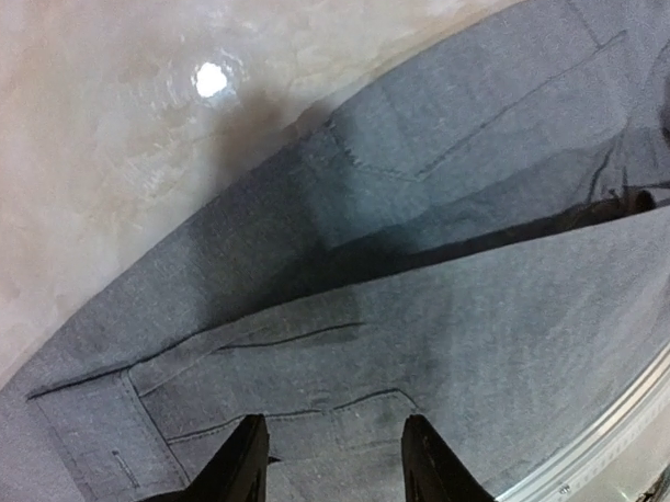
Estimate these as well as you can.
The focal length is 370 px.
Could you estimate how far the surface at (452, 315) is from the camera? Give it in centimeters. About 11.6 cm.
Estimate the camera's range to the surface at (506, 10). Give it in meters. Close to 0.105 m.
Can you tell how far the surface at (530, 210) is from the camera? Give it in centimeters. It's roughly 12.7 cm from the lens.
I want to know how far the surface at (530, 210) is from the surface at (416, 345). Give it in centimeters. Around 6.6 cm, point to point.
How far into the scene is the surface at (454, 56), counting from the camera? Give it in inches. It's about 4.1 in away.
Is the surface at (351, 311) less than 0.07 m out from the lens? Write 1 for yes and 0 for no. 0
